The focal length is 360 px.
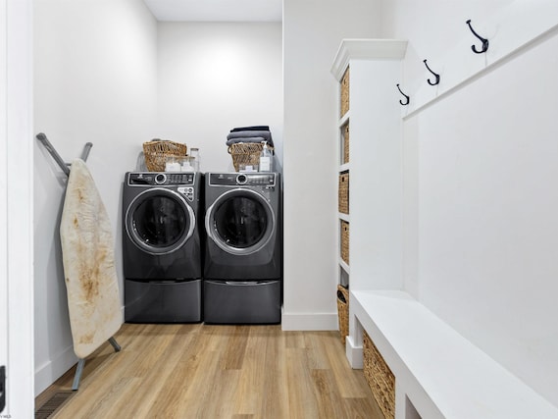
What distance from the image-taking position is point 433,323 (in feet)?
4.97

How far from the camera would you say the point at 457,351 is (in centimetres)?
125

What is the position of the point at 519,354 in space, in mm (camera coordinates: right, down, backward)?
(708, 427, -1064)

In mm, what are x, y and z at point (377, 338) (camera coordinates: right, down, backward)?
(405, 530, -1497)

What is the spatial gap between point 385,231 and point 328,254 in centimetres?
61

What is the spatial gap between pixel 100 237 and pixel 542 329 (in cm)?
204

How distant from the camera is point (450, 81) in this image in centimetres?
145

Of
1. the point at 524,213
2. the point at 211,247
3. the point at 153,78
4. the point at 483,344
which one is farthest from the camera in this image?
the point at 153,78

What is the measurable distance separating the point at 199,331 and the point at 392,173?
1664 millimetres

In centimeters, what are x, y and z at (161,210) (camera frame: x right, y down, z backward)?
(-88, 1, -272)

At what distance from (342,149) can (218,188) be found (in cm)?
93

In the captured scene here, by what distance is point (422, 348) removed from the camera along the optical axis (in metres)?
1.26

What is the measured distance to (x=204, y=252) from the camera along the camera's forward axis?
274cm

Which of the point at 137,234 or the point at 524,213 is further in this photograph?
the point at 137,234

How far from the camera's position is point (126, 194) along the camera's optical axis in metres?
2.66

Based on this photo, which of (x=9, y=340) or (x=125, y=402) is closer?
(x=9, y=340)

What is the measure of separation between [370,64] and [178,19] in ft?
7.01

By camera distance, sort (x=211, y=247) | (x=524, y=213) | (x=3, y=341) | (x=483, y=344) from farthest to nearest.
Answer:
1. (x=211, y=247)
2. (x=483, y=344)
3. (x=524, y=213)
4. (x=3, y=341)

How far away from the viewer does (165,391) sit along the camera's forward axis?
1738 mm

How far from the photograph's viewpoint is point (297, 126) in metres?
2.54

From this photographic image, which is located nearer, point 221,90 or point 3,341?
point 3,341

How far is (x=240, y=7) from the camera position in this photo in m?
3.10

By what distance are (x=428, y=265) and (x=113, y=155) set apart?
2.13 metres
